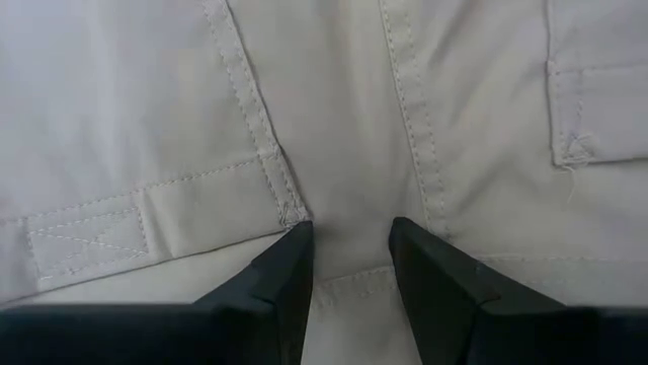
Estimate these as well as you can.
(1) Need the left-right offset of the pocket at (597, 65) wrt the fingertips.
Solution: 73 mm to the right
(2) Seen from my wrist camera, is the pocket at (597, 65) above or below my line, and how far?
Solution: 54 mm up
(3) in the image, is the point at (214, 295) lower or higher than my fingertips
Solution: lower
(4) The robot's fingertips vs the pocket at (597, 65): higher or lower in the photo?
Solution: lower
